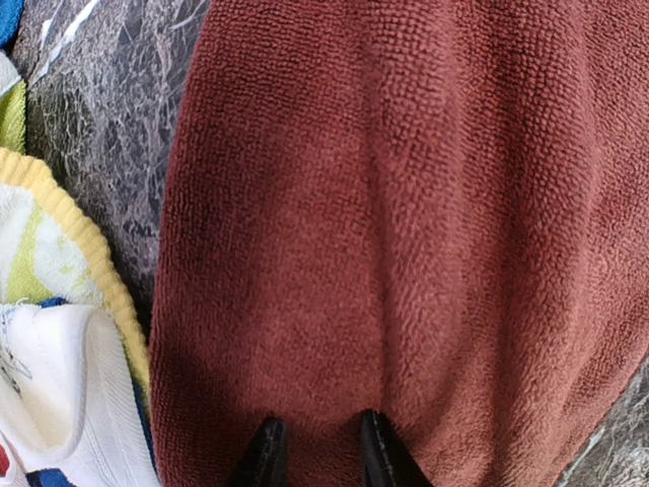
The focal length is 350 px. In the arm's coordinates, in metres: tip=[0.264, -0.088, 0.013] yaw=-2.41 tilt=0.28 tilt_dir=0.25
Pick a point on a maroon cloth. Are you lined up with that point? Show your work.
Maroon cloth: at (407, 223)
Where the gripper would land: (324, 429)
Offset right in the image ≈ 0.018 m
Offset up in the image ≈ 0.060 m
Image right, in the arm's axes = (cos(yaw), sin(yaw)) = (cos(-2.41), sin(-2.41)) = (-0.744, -0.668)
Image up, in the arm's axes = (-sin(yaw), cos(yaw)) = (0.668, -0.744)
Move = offset right · image right + offset up · image up = 0.018 · (-0.744, -0.668) + 0.060 · (0.668, -0.744) = (0.027, -0.057) m
Goal = tip + move = (0.264, -0.088) + (0.027, -0.057) = (0.291, -0.145) m
Distance to move = √(0.027² + (-0.057)²) = 0.063 m
Lined up (within 0.02 m)? 0.063 ≥ 0.02, so no
